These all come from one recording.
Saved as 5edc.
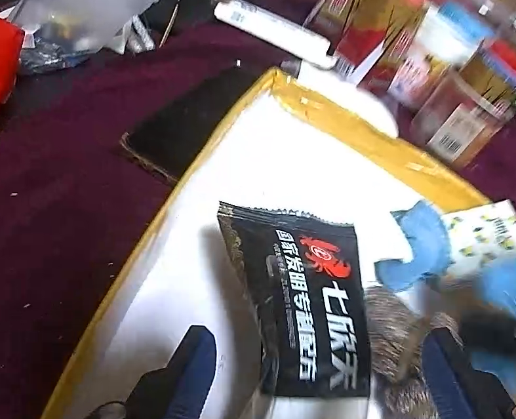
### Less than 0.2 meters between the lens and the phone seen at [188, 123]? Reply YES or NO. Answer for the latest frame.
NO

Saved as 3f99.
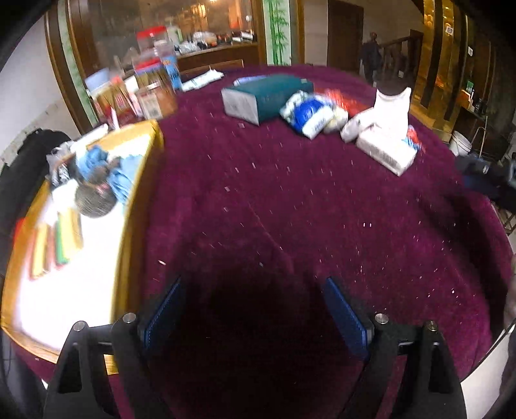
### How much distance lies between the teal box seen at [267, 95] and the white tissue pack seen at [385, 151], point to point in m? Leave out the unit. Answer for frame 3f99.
0.179

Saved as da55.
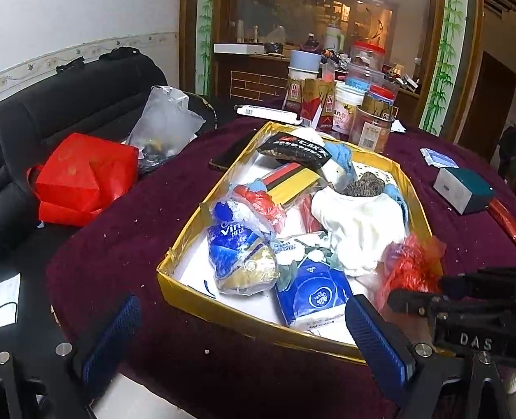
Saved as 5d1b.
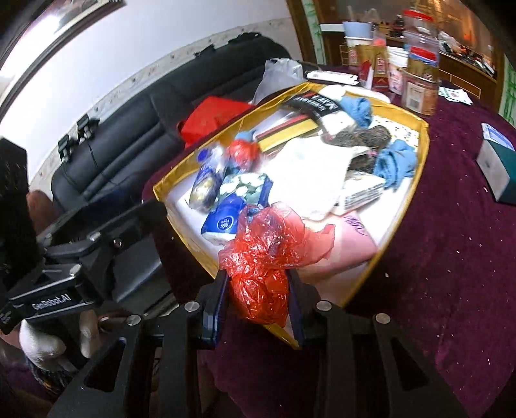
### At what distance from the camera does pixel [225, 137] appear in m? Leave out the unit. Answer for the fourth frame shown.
0.252

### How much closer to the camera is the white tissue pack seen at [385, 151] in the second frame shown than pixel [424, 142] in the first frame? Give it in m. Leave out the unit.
0.198

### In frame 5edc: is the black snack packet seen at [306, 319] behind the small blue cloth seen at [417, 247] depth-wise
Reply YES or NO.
NO

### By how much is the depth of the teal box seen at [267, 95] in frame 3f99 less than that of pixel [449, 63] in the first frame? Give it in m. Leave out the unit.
0.147

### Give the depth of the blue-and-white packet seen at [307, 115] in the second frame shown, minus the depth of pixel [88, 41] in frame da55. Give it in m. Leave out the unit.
-0.653

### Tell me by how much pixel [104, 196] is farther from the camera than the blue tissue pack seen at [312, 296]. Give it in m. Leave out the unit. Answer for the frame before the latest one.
0.439

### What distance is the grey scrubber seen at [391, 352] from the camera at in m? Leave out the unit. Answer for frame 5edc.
0.189

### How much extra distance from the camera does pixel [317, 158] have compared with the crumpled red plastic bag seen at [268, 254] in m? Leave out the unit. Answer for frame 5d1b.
0.050

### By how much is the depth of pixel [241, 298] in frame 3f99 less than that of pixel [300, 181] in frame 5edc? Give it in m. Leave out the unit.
0.118

